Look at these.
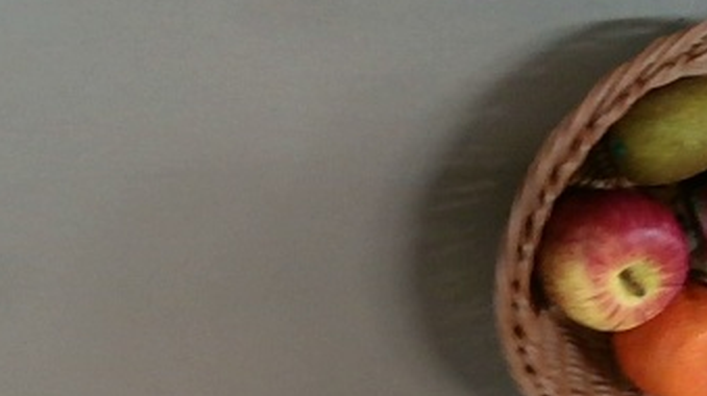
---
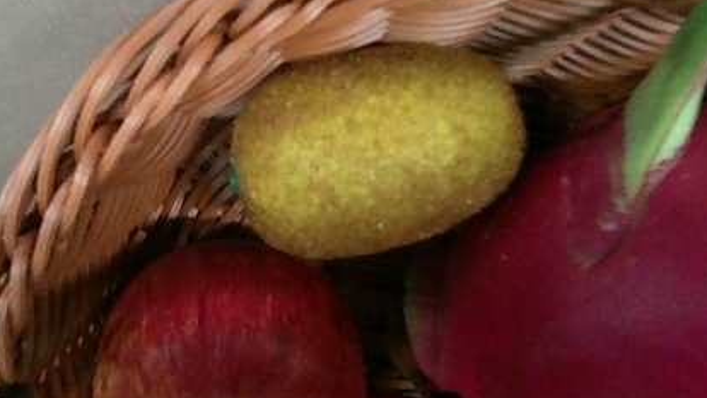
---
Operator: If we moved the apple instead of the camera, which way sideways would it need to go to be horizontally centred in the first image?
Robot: left
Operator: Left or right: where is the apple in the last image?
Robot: left
